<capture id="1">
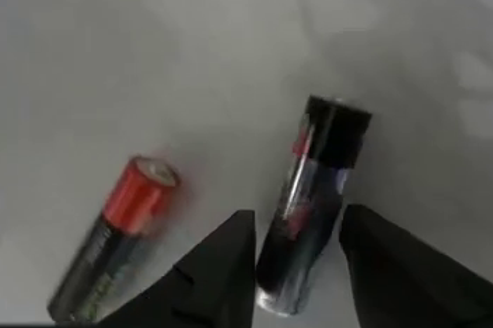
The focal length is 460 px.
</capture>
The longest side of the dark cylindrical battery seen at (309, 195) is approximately 47mm.
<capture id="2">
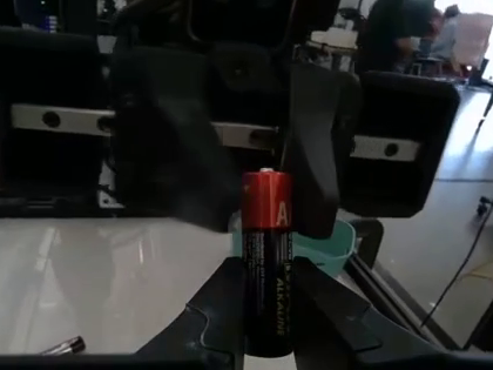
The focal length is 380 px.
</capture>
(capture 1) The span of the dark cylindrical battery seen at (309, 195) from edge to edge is 13mm.
